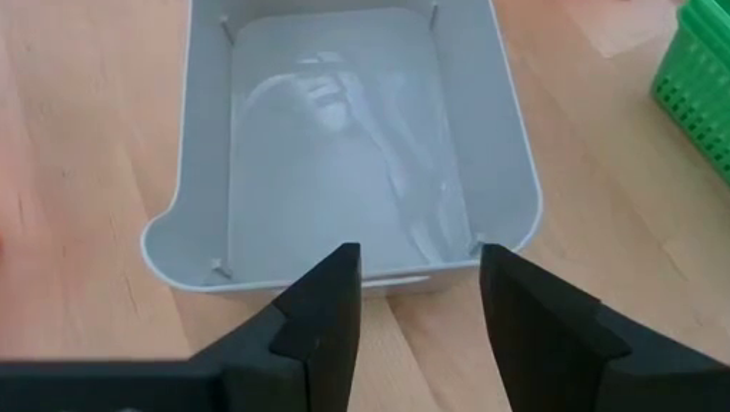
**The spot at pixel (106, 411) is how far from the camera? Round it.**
Maybe 4 cm.

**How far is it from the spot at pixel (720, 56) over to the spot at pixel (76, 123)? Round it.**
I'd say 33 cm.

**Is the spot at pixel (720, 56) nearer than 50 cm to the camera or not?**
Yep

